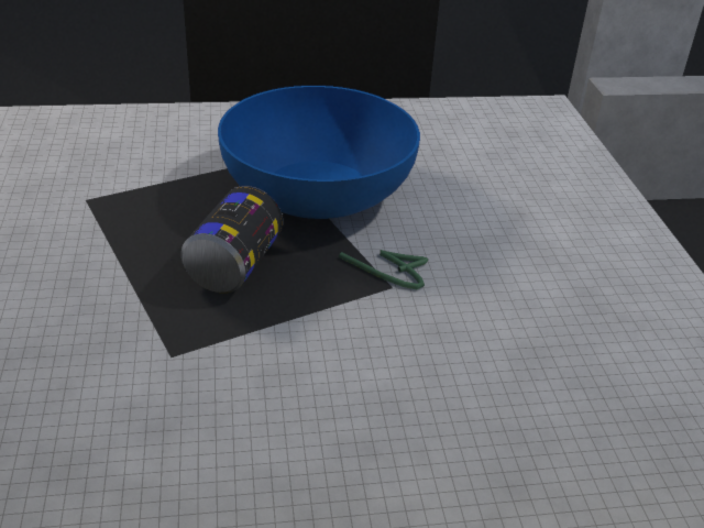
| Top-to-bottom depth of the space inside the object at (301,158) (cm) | 8.3 |
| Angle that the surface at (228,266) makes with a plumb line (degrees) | 0 |
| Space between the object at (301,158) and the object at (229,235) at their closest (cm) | 0.8 |
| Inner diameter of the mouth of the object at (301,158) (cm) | 23.7 |
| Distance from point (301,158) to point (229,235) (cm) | 28.7 |
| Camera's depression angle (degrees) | 37 |
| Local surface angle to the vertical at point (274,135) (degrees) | 39 |
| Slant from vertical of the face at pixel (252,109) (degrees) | 7 |
